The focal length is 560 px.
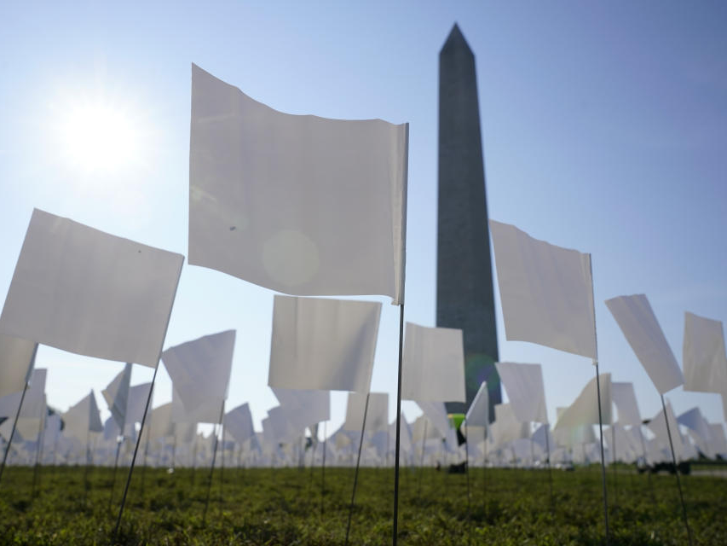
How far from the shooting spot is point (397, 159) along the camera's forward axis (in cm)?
385

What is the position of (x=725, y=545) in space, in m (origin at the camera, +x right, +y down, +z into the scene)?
(4.46, 3.35, 6.97)

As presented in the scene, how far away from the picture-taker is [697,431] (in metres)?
20.5

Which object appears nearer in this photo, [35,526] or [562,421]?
[35,526]

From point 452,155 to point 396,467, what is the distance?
87.9 ft

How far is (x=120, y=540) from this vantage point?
6.04 m

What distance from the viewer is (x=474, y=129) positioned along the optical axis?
94.8 ft

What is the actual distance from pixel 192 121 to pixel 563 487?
578 inches

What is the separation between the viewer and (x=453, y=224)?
28218 mm

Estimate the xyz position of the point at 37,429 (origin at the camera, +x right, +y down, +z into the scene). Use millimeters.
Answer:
(-8552, 4096, 14725)

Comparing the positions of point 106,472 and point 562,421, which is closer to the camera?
point 562,421

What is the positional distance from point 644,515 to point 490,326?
19113mm

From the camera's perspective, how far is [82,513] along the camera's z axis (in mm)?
7970

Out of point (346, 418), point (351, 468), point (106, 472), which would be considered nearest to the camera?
point (346, 418)

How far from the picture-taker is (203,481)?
15082mm

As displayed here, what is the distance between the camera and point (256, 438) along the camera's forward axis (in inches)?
1136

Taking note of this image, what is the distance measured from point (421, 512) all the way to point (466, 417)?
3.48 metres

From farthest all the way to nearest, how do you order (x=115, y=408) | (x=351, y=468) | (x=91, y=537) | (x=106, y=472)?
(x=351, y=468) → (x=106, y=472) → (x=115, y=408) → (x=91, y=537)

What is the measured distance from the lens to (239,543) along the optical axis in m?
5.97

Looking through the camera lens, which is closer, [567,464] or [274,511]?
[274,511]

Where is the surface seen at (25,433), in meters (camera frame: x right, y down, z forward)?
(-8.59, 4.09, 14.30)

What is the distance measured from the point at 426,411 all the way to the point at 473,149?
2055 centimetres

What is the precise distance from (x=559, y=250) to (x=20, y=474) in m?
18.2
